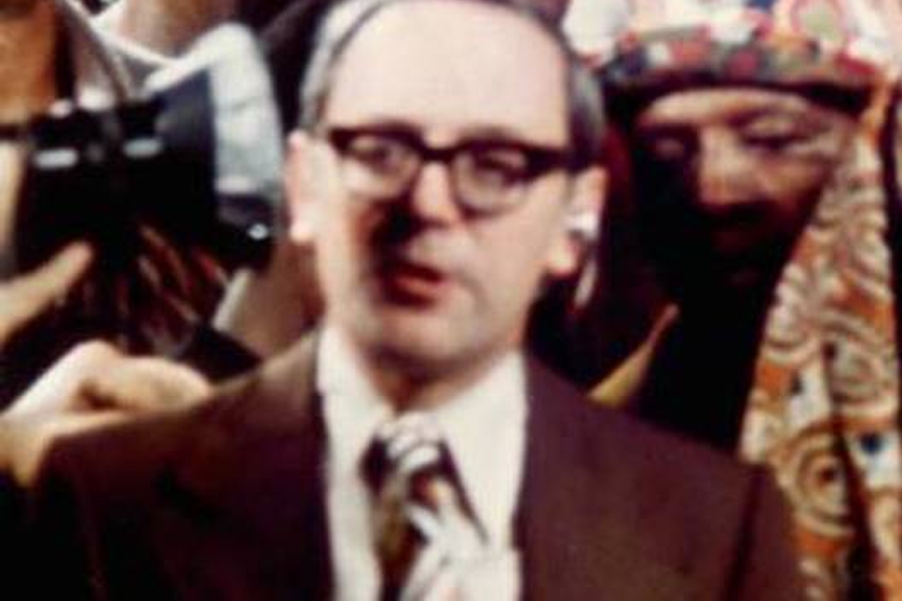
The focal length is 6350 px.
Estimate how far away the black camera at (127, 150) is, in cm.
552.7
